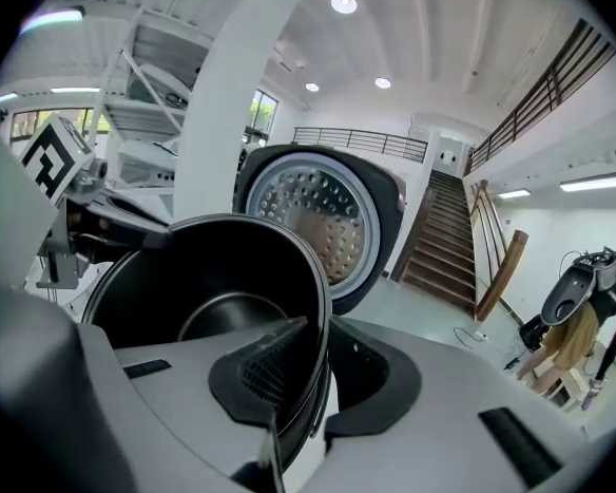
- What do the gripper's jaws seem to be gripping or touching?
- The rim of a black pot
- At what distance from the camera does the surface at (188, 144) appear?
- 52.0 centimeters
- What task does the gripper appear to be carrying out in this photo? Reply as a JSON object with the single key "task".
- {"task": "handling the inner pot of a rice cooker"}
- From the camera, how far is the surface at (398, 309)?
- 151.0 centimeters
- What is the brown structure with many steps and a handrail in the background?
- A staircase
- Does the pot wall at (216, 287) lie beyond 11 centimeters of the camera? Reply YES or NO.
- YES
- Looking at this photo, what's the depth of the surface at (269, 166)?
- 21.9 centimeters
